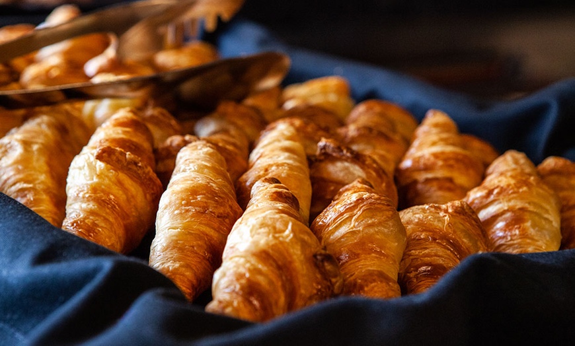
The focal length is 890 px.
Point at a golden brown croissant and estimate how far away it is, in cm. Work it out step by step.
Pixel: (194, 218)
Endpoints: (185, 295), (206, 142)
Span in pixels = √((206 - 185)² + (295 - 142)²) = 154 px
Actual span ≈ 8.5 cm
Distance = focal length · actual span / span in pixels = 890 · 8.5 / 154 = 49.1 cm
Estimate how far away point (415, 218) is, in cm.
52.9
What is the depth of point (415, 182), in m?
0.618
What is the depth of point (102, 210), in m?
0.507
